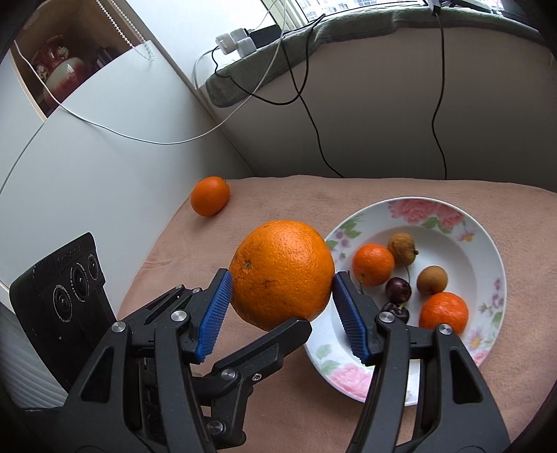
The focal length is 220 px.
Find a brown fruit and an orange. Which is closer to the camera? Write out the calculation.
Brown fruit: pixel (432, 280), depth ~ 13.1 cm
Orange: pixel (283, 266), depth ~ 11.0 cm
Depths: 11.0 < 13.1
Answer: orange
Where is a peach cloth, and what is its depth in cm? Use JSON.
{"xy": [281, 398], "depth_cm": 14.6}
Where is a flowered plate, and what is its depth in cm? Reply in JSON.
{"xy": [451, 241], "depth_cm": 14.3}
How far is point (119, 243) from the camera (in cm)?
34.6
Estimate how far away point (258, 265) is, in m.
0.113
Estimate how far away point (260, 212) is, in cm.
31.7
